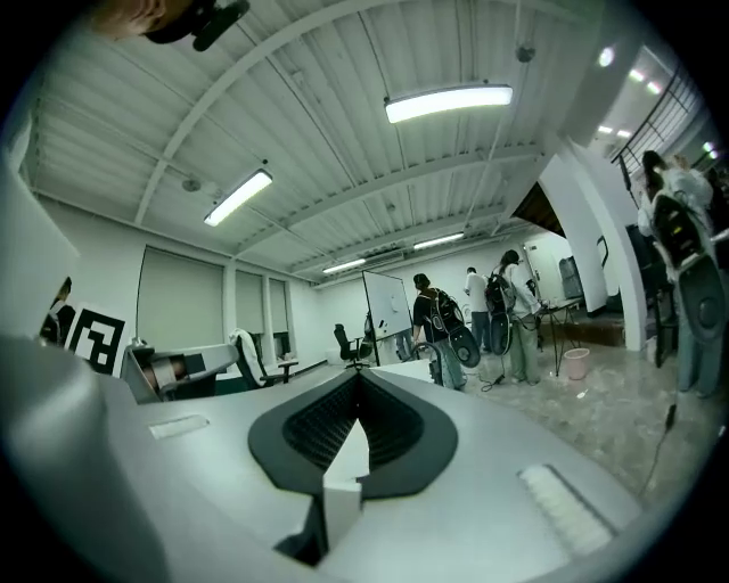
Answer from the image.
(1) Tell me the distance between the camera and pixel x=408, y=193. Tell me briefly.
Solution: 247 centimeters or so.
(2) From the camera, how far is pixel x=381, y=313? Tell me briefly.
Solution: 214 centimeters or so.
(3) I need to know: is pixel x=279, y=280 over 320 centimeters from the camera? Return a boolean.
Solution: True
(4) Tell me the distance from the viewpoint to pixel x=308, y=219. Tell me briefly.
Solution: Around 239 centimeters.
